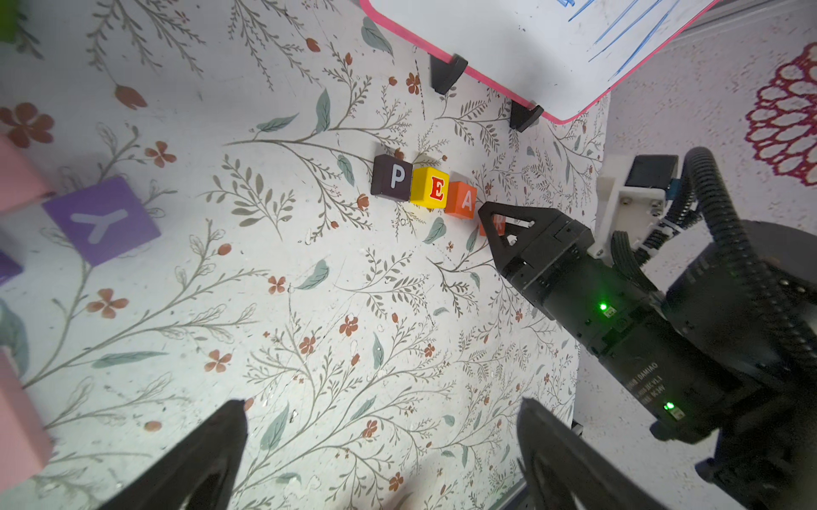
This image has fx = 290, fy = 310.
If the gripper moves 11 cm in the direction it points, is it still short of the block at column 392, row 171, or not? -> yes
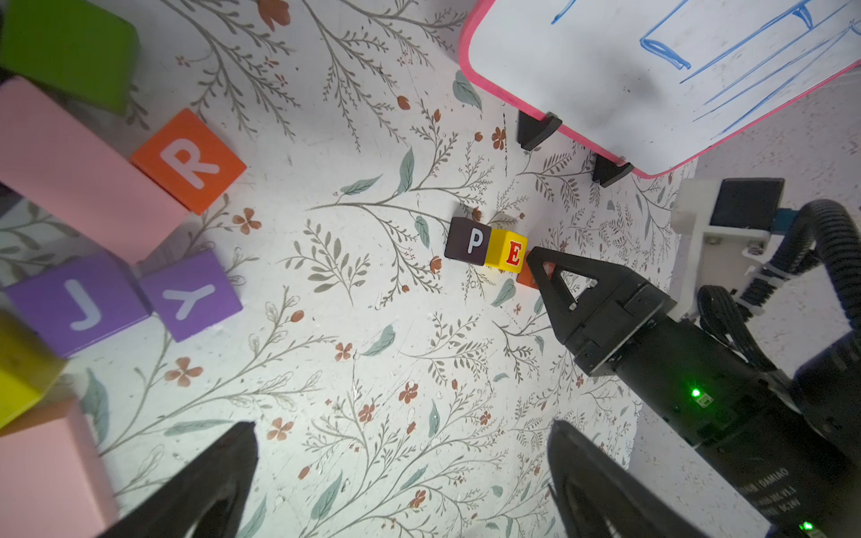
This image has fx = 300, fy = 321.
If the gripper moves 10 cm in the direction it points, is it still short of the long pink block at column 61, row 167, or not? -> no
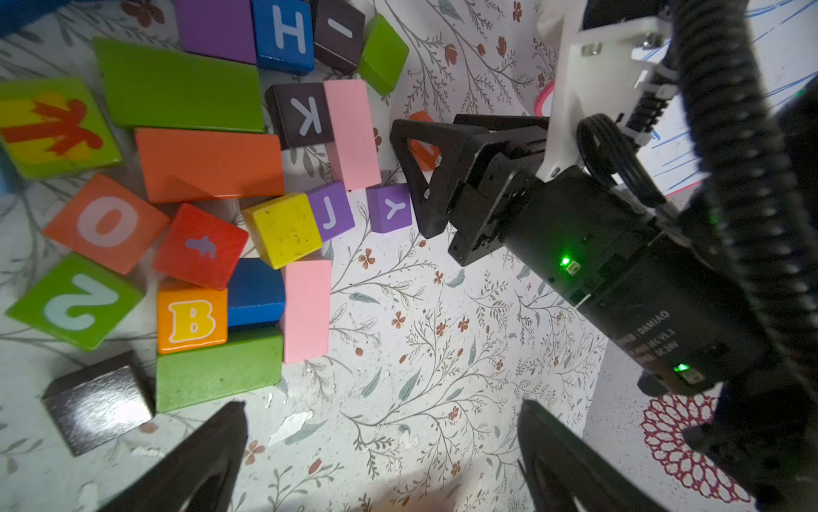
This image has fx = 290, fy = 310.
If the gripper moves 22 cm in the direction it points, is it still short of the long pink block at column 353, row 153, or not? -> no
